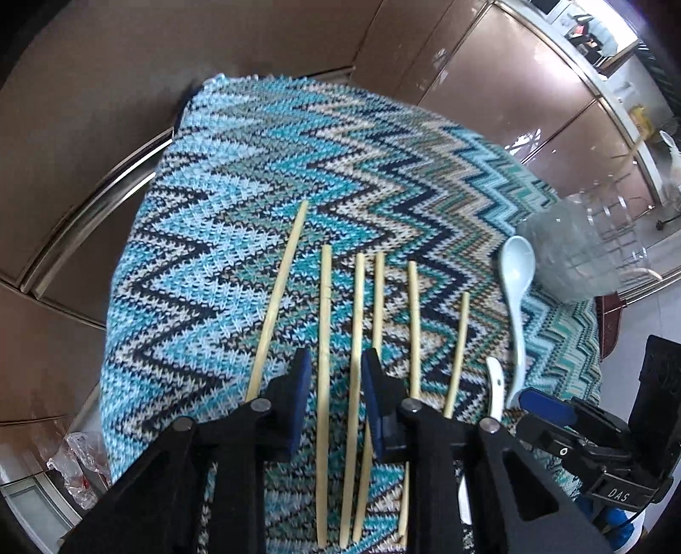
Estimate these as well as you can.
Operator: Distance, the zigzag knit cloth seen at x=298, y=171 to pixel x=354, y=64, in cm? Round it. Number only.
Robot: 35
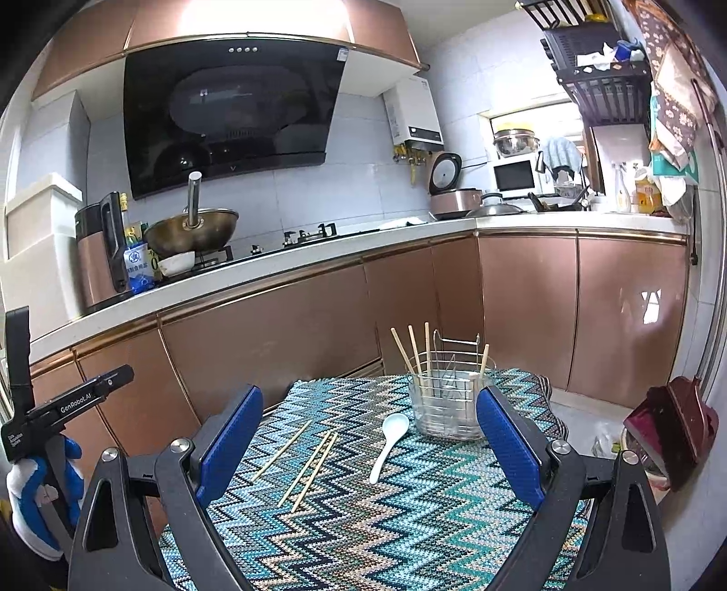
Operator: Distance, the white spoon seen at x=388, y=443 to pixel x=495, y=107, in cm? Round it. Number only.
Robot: 182
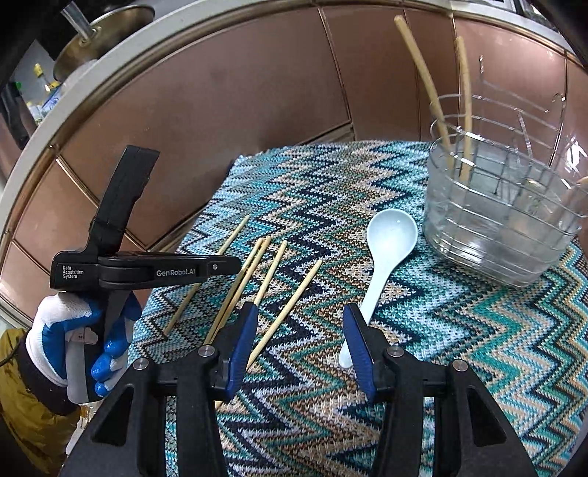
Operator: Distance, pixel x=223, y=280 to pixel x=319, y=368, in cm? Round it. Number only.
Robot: 15
